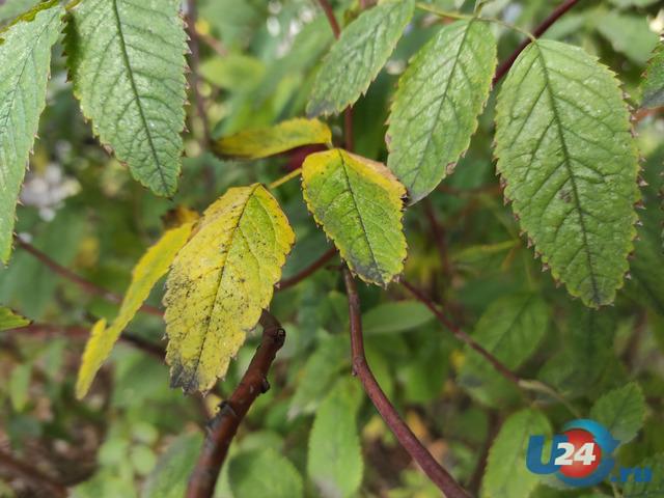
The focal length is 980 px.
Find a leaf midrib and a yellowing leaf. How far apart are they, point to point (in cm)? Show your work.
Leaf midrib: pixel (570, 170), depth ≈ 16.1 cm
Yellowing leaf: pixel (222, 283), depth ≈ 16.2 cm
Gap across the image ≈ 6.0 cm
Depth gap = 16.2 - 16.1 = 0.1 cm
Distance = √(gap across the image² + depth gap²) = √(6.0² + 0.1²) = 6.0 cm
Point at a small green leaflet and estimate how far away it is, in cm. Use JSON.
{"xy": [571, 166], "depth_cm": 16.1}
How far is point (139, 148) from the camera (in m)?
0.17
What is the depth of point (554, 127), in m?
0.16
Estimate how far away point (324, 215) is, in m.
0.17
